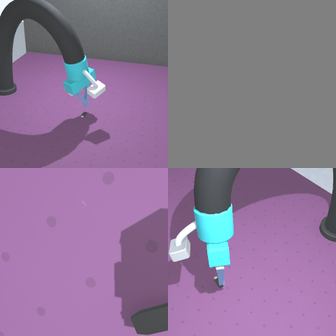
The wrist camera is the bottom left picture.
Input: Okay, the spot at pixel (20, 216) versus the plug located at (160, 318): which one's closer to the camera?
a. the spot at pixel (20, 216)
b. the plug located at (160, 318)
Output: b
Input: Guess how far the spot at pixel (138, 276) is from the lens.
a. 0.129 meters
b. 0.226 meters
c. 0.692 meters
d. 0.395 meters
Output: a
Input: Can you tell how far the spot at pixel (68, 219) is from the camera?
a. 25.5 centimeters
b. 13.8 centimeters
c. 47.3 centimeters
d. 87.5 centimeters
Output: b
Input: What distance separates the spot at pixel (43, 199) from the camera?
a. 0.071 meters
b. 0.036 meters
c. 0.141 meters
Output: c
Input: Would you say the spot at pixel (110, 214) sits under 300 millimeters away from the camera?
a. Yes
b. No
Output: a
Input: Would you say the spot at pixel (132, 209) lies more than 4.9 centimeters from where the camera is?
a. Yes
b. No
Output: a
